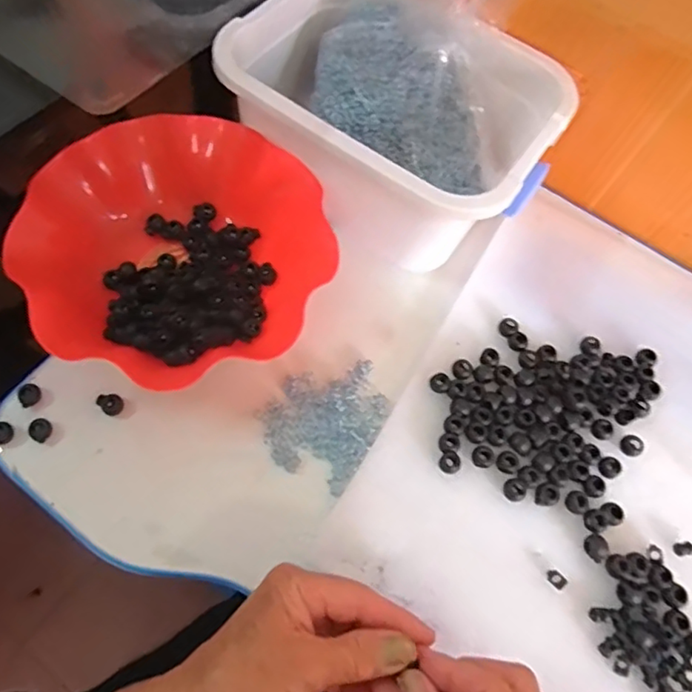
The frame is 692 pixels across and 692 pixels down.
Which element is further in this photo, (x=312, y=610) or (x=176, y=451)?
(x=176, y=451)

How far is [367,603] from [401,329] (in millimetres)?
220

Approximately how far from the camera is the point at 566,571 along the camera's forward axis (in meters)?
0.42

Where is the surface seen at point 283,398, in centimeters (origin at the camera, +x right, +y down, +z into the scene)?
(-4.8, 3.9, 44.7)

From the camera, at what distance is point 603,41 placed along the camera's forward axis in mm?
451

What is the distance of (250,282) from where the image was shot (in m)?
0.48

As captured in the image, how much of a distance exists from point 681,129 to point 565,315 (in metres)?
0.17

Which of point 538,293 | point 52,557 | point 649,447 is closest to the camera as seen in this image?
point 649,447

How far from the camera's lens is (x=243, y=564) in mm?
402

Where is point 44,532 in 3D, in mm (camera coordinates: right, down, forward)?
(-511, 314, 992)

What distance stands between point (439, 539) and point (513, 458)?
0.262 feet

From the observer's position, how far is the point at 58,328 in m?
0.39

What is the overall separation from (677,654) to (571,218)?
0.35m

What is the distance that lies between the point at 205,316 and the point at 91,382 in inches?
3.95

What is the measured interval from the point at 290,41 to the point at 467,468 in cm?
38.4

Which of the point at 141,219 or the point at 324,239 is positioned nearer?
the point at 324,239

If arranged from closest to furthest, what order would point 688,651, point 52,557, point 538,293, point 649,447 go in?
point 688,651 < point 649,447 < point 538,293 < point 52,557

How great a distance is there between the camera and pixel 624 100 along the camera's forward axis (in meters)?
0.48

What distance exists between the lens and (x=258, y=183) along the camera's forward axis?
482mm

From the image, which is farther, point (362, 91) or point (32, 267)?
point (362, 91)

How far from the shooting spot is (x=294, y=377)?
1.493 ft

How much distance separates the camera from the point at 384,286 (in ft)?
1.65

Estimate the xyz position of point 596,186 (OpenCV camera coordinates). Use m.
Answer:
(0.228, -0.147, 0.552)
